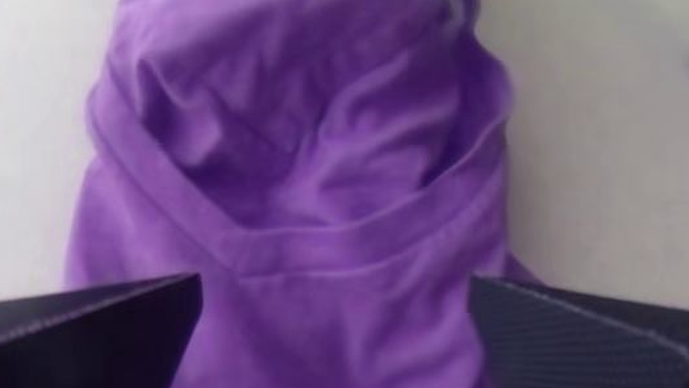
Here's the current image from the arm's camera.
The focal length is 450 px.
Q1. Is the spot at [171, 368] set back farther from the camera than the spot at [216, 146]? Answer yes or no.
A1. no

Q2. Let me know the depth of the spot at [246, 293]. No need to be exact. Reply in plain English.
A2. 14cm from the camera.

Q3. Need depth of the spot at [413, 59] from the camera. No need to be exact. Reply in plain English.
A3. Roughly 15cm from the viewpoint.

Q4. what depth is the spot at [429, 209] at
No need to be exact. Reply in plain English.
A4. It's roughly 15cm from the lens.

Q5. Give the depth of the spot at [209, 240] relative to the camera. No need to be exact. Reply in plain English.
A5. I'd estimate 14cm.

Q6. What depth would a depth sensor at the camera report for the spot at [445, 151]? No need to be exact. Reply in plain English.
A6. I'd say 16cm.

